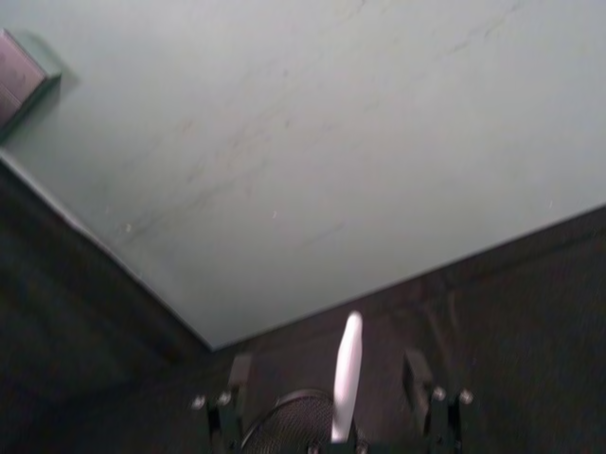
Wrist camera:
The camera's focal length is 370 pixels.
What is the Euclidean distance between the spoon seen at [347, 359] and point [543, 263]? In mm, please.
around 276mm
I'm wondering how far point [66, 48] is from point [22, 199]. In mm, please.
around 342mm
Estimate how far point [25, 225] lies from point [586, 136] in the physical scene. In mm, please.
around 1082mm
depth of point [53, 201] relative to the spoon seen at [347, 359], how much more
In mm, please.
around 685mm
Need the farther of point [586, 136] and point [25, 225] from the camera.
point [25, 225]
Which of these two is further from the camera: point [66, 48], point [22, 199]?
point [22, 199]
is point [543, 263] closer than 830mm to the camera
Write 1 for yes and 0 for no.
1
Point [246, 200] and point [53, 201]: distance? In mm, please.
around 454mm
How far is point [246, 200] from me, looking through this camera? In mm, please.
around 764mm
